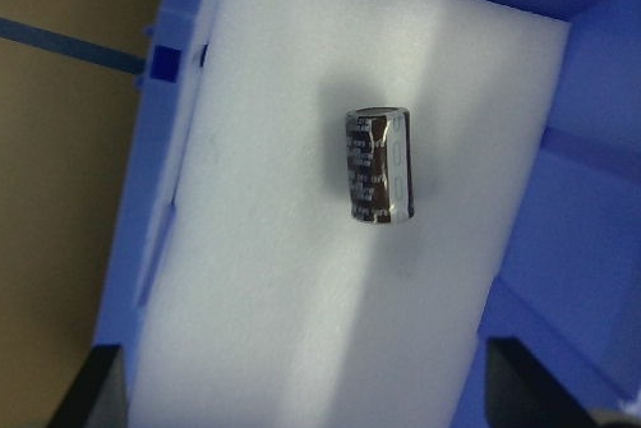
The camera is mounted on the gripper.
the capacitor at 377,132 left-right relation to gripper: right
the capacitor at 377,132 vertical misalignment, end effector frame (cm; count up as positive): 5
